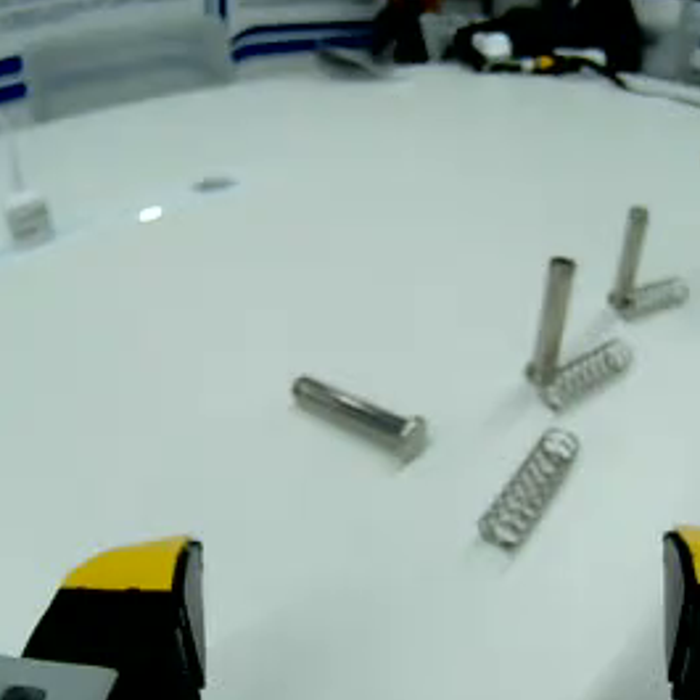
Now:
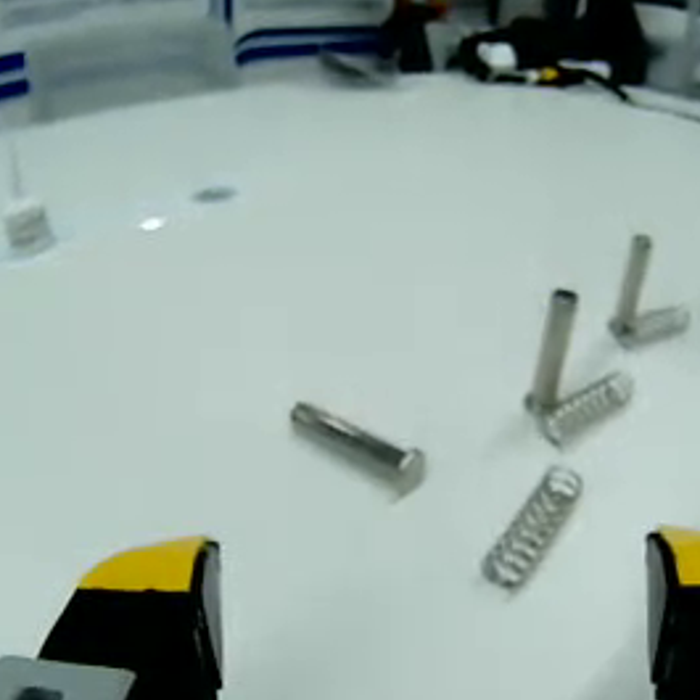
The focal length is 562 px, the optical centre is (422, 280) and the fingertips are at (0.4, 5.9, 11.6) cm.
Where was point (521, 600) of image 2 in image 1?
[520, 561]
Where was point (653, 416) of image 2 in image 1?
[652, 381]
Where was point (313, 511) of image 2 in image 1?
[314, 482]
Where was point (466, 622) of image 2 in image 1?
[465, 587]
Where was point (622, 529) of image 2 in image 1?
[622, 492]
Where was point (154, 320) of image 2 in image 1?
[154, 307]
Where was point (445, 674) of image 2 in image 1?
[446, 639]
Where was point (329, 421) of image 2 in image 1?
[331, 393]
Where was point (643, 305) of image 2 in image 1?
[640, 277]
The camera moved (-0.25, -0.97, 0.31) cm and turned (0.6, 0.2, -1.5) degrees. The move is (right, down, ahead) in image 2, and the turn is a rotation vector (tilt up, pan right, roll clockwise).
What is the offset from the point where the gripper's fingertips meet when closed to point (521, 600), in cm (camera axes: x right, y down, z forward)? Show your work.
In image 1: (520, 561)
Lens distortion: too large to triangulate
Depth ≈ 15.6 cm
Right of the camera ≈ 3.1 cm
Down from the camera ≈ 10.2 cm
From the fingertips = (right, down, depth) − fingertips = (3.1, 10.2, 15.6) − (0.4, 5.9, 11.6) = (2.7, 4.3, 4.0) cm
Between the fingers? no
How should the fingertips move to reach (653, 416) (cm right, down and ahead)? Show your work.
In image 1: (652, 381)
Lens distortion: too large to triangulate
Depth ≈ 24.2 cm
Right of the camera ≈ 10.8 cm
Down from the camera ≈ 6.4 cm
From the fingertips = (right, down, depth) − fingertips = (10.8, 6.4, 24.2) − (0.4, 5.9, 11.6) = (10.4, 0.5, 12.6) cm
Between the fingers? no
